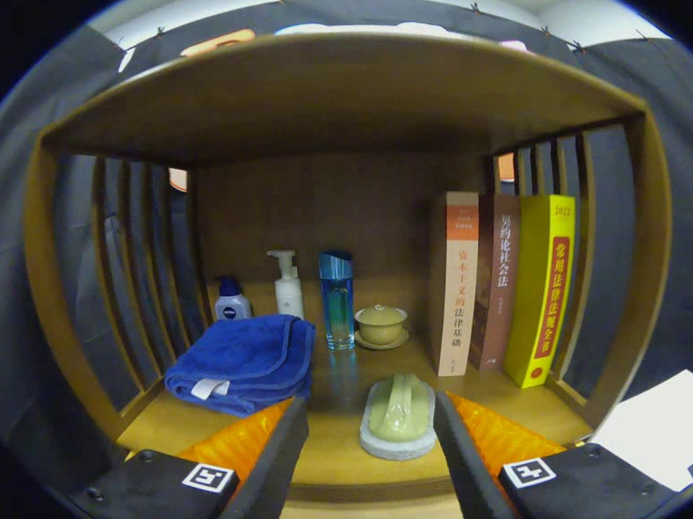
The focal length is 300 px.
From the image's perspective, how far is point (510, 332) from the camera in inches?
13.74

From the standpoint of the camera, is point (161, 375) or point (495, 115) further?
point (161, 375)

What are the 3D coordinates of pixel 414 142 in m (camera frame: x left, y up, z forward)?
(-0.101, 0.211, 0.417)

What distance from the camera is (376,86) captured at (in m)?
0.221

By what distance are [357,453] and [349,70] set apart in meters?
0.394

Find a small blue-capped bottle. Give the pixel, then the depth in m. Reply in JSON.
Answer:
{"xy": [230, 301], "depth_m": 0.482}

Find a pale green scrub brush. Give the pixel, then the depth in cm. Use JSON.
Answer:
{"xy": [399, 411], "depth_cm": 23.6}

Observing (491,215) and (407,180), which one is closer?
(491,215)

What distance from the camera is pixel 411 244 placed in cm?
50.7

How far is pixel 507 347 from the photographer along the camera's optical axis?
0.355m

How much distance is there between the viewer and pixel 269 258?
51.5 centimetres

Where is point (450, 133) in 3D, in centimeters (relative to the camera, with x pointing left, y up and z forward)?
(-14.0, 20.7, 36.1)

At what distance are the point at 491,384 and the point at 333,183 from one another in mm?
437

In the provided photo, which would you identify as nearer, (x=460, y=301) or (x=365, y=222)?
(x=460, y=301)

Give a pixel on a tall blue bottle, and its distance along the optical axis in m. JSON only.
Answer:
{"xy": [336, 300], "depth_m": 0.463}

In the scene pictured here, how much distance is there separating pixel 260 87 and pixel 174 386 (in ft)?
1.238

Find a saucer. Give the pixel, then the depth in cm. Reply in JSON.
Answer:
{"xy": [383, 342], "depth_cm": 45.5}

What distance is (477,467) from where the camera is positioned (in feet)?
0.212

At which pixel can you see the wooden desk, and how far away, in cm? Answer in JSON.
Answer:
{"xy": [340, 453], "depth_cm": 23.2}

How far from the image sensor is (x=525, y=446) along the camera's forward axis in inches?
2.74

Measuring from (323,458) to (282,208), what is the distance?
1.430 ft

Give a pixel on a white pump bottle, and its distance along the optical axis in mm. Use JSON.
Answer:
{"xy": [287, 284], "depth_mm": 481}

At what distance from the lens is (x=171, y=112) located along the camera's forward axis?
0.704ft
